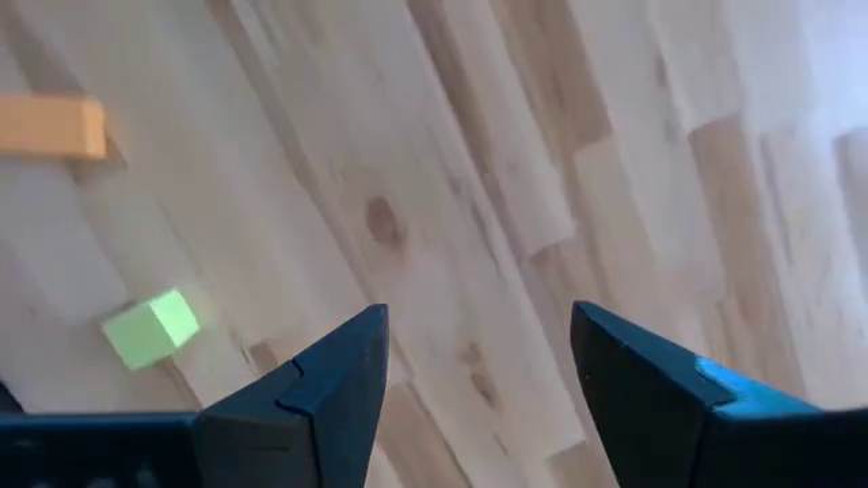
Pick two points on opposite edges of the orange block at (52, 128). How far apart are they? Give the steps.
Actual span ~ 3.0 cm
Edge pixels: (51, 154), (54, 96)
Apparent span = sqrt((54 - 51)**2 + (154 - 96)**2) = 58 px
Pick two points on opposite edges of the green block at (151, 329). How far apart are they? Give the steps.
Actual span ~ 3.2 cm
Edge pixels: (139, 305), (165, 357)
Apparent span = sqrt((165 - 139)**2 + (357 - 305)**2) = 58 px
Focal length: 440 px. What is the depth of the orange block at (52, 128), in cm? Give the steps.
Distance from the camera = focal length * actual span / apparent span = 440 * 3.0 / 58 = 22.8 cm
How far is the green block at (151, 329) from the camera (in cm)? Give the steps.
Distance from the camera = focal length * actual span / apparent span = 440 * 3.2 / 58 = 24.3 cm
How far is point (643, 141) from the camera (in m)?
0.276
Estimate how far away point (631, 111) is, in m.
0.272
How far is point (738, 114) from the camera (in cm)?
27.9
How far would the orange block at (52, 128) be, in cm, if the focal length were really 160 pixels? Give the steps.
Distance from the camera = focal length * actual span / apparent span = 160 * 3.0 / 58 = 8.3 cm
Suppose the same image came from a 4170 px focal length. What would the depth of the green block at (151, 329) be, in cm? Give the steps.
Distance from the camera = focal length * actual span / apparent span = 4170 * 3.2 / 58 = 230.1 cm
